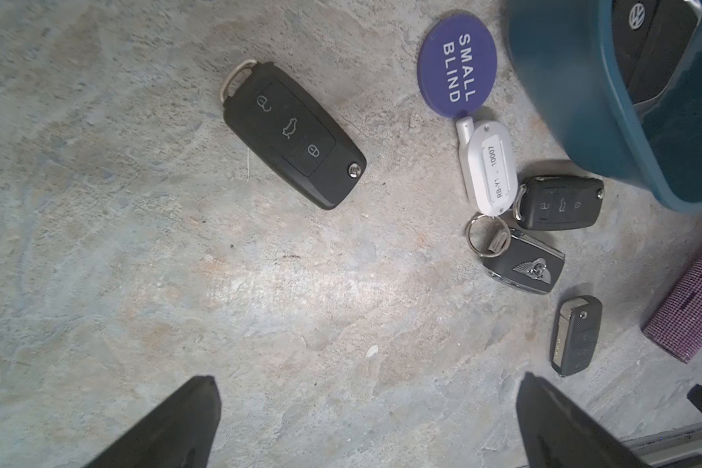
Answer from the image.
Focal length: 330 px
My fingers reach the white tag at x=491, y=168 once I move 3 inches to the right, 1 inch up and 4 inches forward.
